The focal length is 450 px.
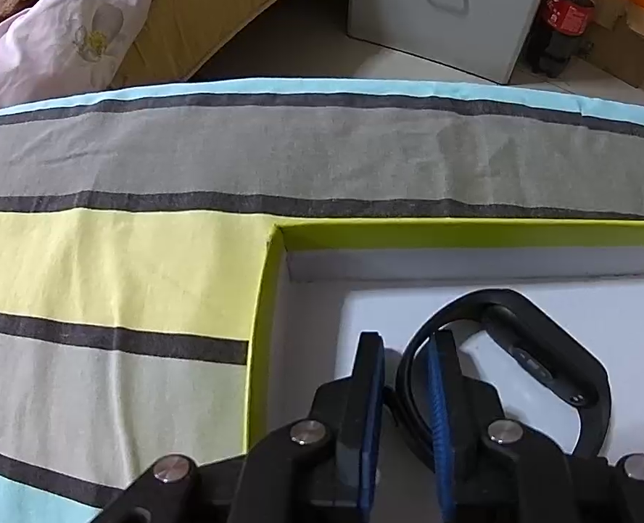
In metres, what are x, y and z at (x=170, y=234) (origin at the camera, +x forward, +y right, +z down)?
(0.152, -0.054, -0.009)

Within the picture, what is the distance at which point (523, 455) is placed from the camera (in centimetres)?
6.7

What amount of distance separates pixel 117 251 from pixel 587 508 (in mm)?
156

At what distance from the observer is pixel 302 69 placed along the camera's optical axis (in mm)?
885

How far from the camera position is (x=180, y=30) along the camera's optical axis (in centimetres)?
50.9

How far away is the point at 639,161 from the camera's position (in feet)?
0.529

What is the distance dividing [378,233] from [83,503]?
127 millimetres

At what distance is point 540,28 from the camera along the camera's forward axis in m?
0.778

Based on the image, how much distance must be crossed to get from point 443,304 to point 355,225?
42 millimetres

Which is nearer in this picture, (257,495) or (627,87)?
(257,495)

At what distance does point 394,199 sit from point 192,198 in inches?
2.89

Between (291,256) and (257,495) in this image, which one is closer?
(257,495)

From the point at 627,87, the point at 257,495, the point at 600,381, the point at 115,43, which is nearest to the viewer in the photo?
the point at 257,495

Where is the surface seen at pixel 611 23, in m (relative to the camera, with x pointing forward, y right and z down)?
(0.739, 0.629, -0.536)

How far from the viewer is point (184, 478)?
0.070 meters

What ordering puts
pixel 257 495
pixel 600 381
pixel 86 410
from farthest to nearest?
pixel 86 410 > pixel 600 381 > pixel 257 495

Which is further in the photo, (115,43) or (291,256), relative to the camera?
(115,43)

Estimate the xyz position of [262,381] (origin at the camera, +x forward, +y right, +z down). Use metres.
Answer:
(0.106, -0.015, 0.029)

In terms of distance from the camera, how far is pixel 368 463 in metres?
0.075

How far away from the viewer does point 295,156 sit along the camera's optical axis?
164 mm

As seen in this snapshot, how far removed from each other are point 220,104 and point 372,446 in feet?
0.491

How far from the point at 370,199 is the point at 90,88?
0.356 meters

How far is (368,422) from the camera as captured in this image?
84 mm
